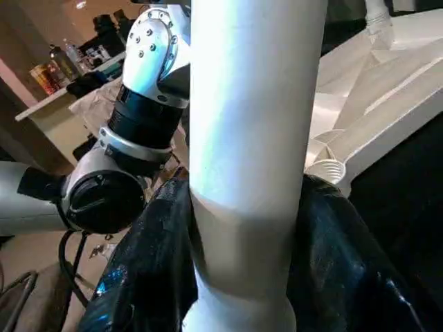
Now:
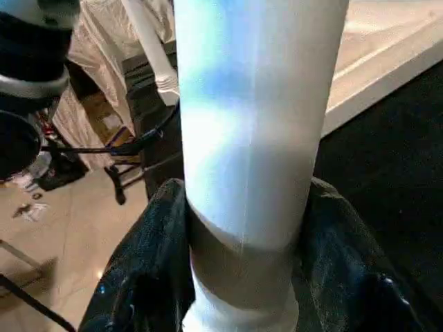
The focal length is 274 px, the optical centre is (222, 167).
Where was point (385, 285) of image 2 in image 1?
on the gripper
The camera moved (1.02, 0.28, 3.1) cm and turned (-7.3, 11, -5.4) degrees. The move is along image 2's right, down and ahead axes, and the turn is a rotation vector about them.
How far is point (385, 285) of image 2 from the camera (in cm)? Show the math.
Same point in image 1: it moves with the camera, so can't triangulate
Depth by eye ≈ 5.7 cm
